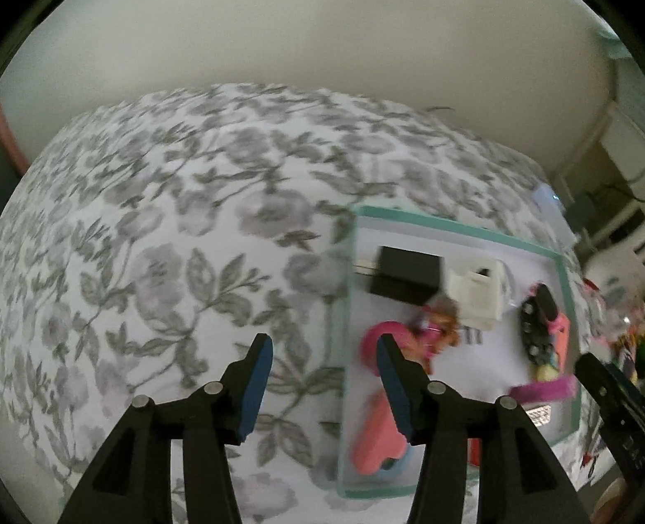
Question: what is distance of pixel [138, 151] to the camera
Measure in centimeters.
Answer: 28.2 centimeters or so.

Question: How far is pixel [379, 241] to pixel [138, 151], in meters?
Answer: About 0.363 meters.

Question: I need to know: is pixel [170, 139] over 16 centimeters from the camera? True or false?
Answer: true

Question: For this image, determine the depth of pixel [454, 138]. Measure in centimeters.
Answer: It's roughly 34.7 centimeters from the lens.

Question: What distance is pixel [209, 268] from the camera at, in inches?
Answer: 8.3 inches or so.

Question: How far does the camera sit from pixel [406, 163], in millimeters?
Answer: Its depth is about 295 millimeters.

